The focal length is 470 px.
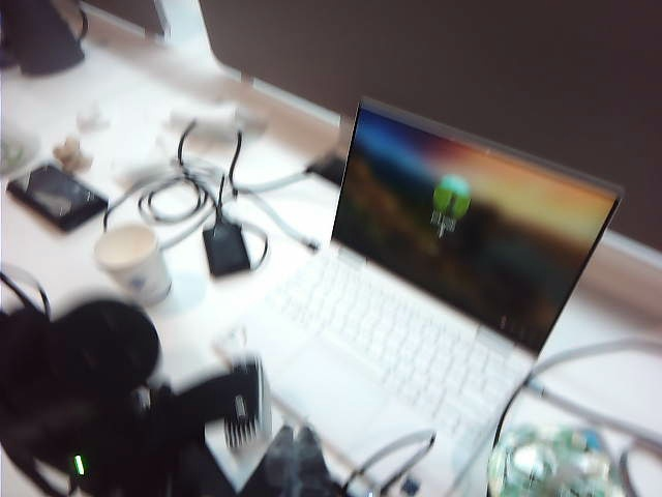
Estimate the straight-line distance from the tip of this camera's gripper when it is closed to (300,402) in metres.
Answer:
0.411

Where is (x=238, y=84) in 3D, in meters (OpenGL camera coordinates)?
(-0.211, 0.348, -1.011)

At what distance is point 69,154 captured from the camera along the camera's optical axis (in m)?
0.786

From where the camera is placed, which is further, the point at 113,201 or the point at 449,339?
the point at 113,201

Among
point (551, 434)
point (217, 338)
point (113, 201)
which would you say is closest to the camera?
point (551, 434)

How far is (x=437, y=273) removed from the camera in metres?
0.551

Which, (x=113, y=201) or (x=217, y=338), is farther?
(x=113, y=201)

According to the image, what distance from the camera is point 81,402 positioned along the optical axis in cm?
23.4

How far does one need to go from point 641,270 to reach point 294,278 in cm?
43.1

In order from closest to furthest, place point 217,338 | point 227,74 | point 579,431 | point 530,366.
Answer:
1. point 579,431
2. point 530,366
3. point 217,338
4. point 227,74

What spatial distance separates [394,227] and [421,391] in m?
0.194

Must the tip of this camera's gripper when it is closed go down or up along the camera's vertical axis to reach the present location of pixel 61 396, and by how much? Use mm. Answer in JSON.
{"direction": "down", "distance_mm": 35}

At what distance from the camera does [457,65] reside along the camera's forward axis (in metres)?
0.606

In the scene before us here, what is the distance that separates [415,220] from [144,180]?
475 millimetres

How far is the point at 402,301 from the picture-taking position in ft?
1.857

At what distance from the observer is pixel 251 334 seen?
550 mm

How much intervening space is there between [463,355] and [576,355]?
120 mm

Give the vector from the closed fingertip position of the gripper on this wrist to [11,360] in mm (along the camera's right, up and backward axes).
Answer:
(-143, -16, -125)

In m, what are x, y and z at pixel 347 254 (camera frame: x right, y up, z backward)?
(0.013, -0.010, -0.629)

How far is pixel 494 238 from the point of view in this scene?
49.2cm

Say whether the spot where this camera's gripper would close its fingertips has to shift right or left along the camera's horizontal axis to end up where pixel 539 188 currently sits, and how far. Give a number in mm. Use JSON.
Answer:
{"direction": "right", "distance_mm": 200}

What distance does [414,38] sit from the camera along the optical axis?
2.065 feet

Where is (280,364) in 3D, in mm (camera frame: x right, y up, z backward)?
(-62, -130, -519)

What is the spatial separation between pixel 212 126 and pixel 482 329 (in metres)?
0.556

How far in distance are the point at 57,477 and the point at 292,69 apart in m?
0.744

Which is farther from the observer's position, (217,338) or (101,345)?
(217,338)

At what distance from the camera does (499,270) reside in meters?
0.499
